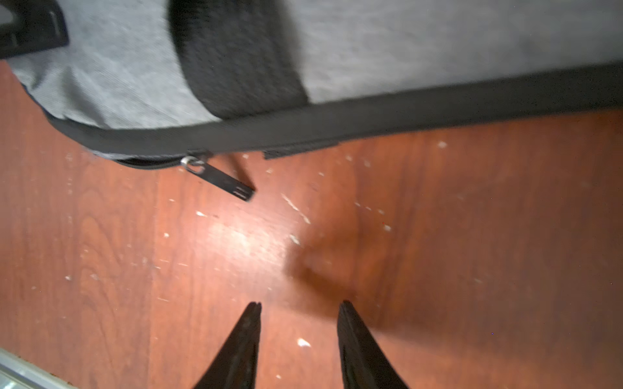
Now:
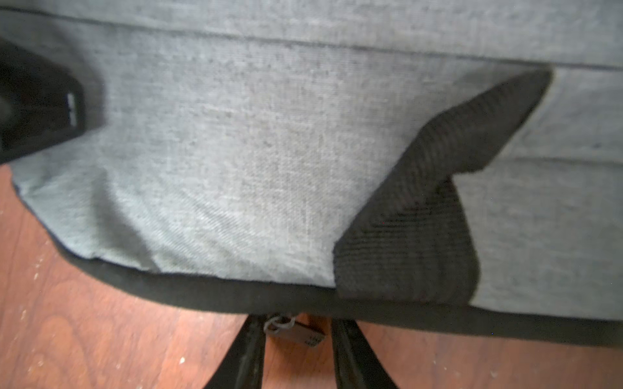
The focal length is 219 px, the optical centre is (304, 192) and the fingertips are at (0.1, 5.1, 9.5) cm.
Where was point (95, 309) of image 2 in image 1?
[107, 208]
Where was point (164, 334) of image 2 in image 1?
[151, 217]
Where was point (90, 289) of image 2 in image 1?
[101, 194]
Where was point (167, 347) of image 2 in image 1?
[155, 226]
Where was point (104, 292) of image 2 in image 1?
[109, 193]
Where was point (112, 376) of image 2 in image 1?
[127, 253]
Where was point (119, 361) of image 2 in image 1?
[129, 242]
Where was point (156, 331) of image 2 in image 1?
[146, 215]
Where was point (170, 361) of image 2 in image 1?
[159, 236]
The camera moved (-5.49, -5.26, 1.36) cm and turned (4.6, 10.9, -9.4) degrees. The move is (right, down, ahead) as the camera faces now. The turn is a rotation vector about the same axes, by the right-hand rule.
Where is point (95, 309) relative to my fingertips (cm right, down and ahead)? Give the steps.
Same point in image 1: (107, 208)
Lens distortion: small
Without the rotation = (107, 208) rotated by (-4.6, -10.9, 9.4) degrees = (12, 187)
Disparity in y = 187 - 309 = -122 px
Pixels from centre = 187 - 192 = -5 px
Depth = (focal length * move down - pixels from centre * move ahead) / disparity = (219 * (-5.26) - (-5) * 1.36) / (-122) = (-1151.94 - (-6.8)) / (-122) = -1145.14 / (-122) = 9.4 cm
Right of the camera: about -9.0 cm
Down from the camera: about 4.7 cm
From the fingertips = (right, down, depth) - fingertips = (-9.0, 4.7, 9.4) - (0.1, 5.1, 9.5) = (-9.1, -0.4, -0.1) cm
If I closed now, would that point be between the fingertips? no
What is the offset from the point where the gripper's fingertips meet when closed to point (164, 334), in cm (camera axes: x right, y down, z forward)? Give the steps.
Same point in image 1: (151, 217)
Lens distortion: small
Without the rotation = (151, 217) rotated by (-4.6, -10.9, 9.4) degrees = (73, 207)
Disparity in y = 207 - 334 = -127 px
Pixels from centre = 207 - 192 = 15 px
Depth = (focal length * move down - pixels from centre * move ahead) / disparity = (219 * (-5.26) - 15 * 1.36) / (-127) = (-1151.94 - 20.4) / (-127) = -1172.34 / (-127) = 9.2 cm
Right of the camera: about -5.9 cm
Down from the camera: about 5.6 cm
From the fingertips = (right, down, depth) - fingertips = (-5.9, 5.6, 9.2) - (0.1, 5.1, 9.5) = (-6.0, 0.5, -0.3) cm
If I closed now, would that point be between the fingertips? no
